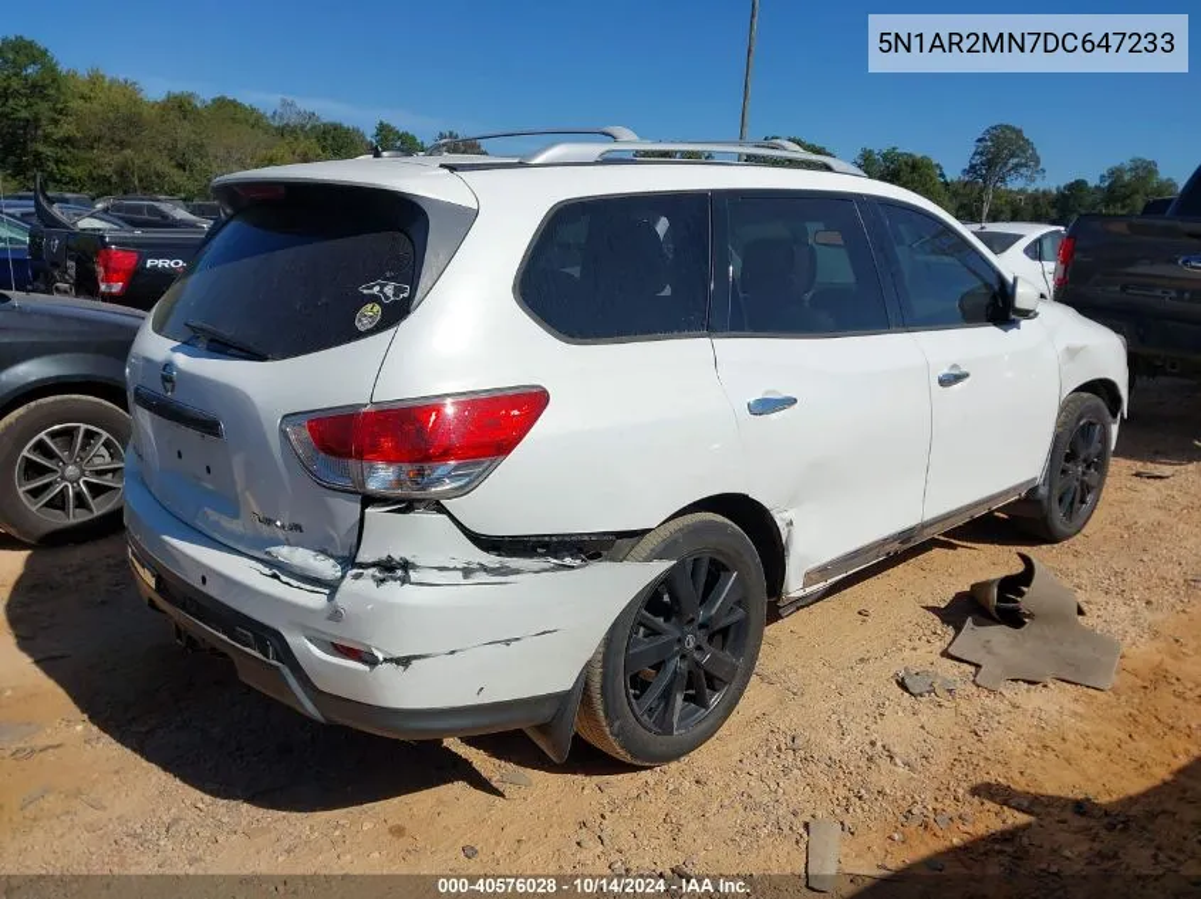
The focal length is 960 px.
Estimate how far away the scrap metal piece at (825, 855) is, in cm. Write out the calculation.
Opposite edges: (824, 818), (820, 892)
Physical size ≈ 21.3 cm
Size in pixels = √((824 − 820)² + (892 − 818)²) = 74 px
Distance = focal length × physical size / size in pixels = 960 × 21.3 / 74 = 276.3 cm
